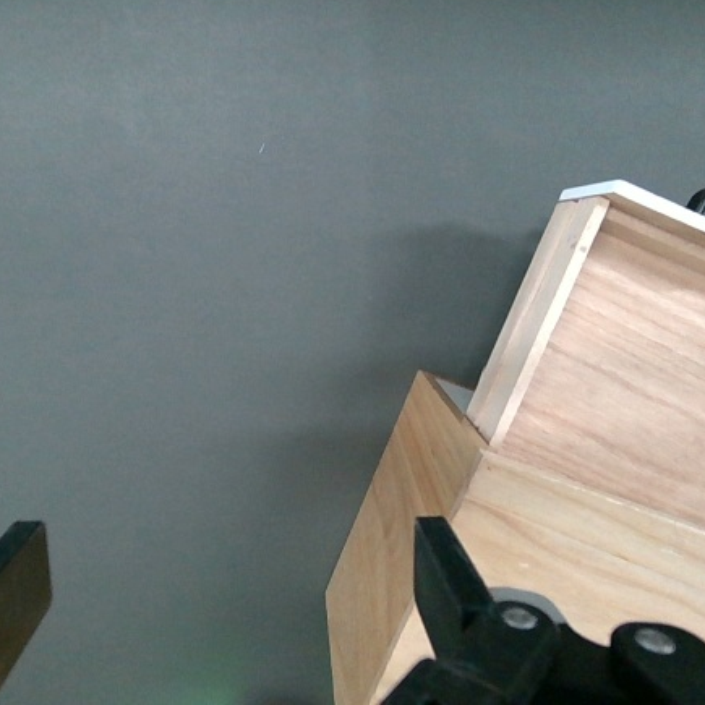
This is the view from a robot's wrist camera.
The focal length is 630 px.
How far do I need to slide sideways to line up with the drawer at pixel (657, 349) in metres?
right: 0.304 m
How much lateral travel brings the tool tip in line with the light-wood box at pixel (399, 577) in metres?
right: 0.103 m
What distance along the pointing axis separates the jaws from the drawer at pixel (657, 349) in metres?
roughly 0.318 m
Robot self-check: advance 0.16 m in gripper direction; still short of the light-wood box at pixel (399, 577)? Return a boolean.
true
